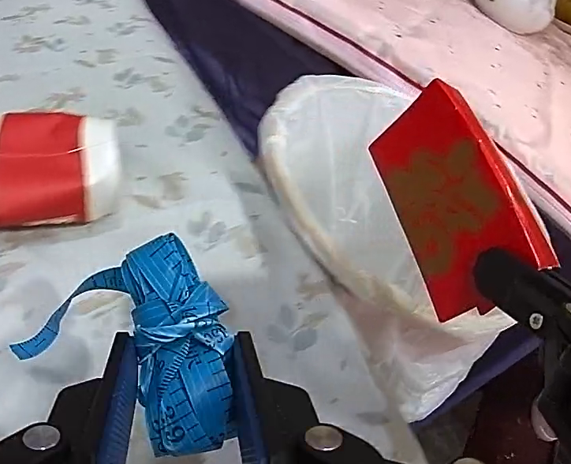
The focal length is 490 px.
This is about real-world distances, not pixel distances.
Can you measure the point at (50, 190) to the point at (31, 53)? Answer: Roughly 0.191 meters.
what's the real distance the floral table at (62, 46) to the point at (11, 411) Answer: Around 0.300 meters, point to point.
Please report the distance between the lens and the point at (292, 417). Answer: Estimated at 0.085 meters.
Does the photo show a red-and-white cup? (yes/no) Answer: yes
